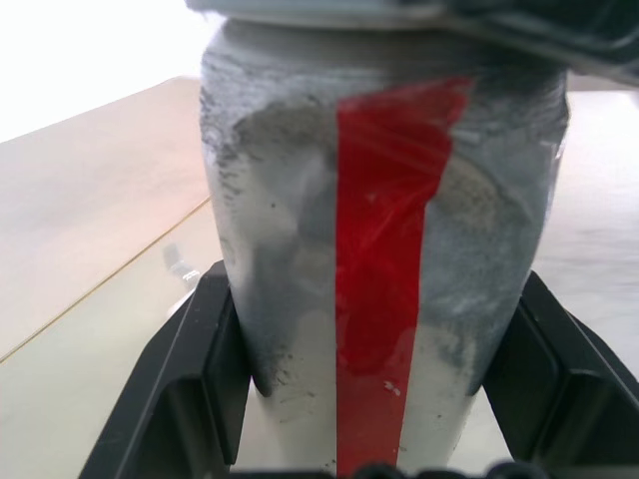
Q1. Which lies at the greater depth: the point at column 178, row 218 or the point at column 487, row 366? Tell me briefly.
A1. I'd go with the point at column 178, row 218.

Q2. how far apart the point at column 283, row 329 and the point at column 291, row 388
Tell me briefly.
A2. I'd say 1.4 centimetres.

Q3. How far off is the point at column 351, row 346 from the point at column 540, row 329? Tell me briefly.
A3. Somewhere around 3.1 centimetres.

Q4. The point at column 492, row 376 and the point at column 487, row 366: distance? Tell me briefly.
A4. Roughly 0.4 centimetres in a straight line.

Q5. I'd like the distance from the camera to the point at column 351, row 346. Tell me briefly.
A5. Roughly 6.2 centimetres.

Q6. What's the distance to the point at column 492, row 376 from the camera position? Tell me briefly.
A6. 7.5 centimetres or so.

